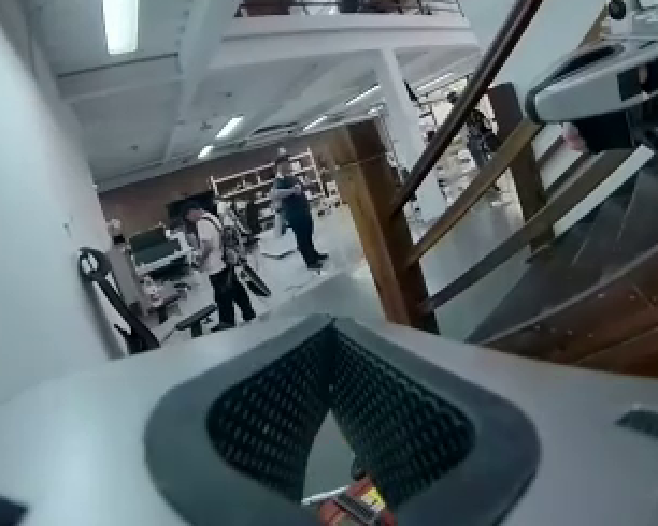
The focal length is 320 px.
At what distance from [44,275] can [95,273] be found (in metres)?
0.518

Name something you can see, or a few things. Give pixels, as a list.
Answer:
- vacuum cleaner (355, 524)

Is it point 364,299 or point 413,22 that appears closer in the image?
point 364,299

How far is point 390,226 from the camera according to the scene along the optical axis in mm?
1277

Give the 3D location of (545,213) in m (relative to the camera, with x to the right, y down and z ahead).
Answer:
(0.565, -0.100, 0.757)

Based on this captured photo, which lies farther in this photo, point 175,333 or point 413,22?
point 413,22

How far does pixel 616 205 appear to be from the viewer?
1397 mm

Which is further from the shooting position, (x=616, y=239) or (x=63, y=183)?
(x=63, y=183)

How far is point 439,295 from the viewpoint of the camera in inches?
49.25

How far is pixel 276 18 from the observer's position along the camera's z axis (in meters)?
2.645

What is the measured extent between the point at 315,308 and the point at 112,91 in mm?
2676

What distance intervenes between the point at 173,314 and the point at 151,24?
212.8 cm

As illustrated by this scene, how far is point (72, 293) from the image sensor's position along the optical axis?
1304 millimetres

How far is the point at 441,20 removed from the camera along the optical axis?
3915 millimetres

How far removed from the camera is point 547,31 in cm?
141.1

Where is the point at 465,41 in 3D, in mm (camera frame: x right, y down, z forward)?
(2345, -3539, 4261)

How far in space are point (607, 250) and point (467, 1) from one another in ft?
6.247

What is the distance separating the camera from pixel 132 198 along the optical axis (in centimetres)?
558.4
